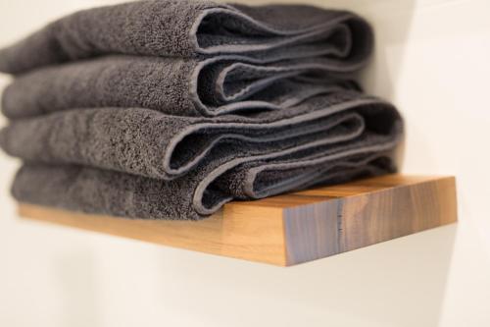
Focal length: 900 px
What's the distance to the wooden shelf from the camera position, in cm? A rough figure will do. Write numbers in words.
seventy-five centimetres
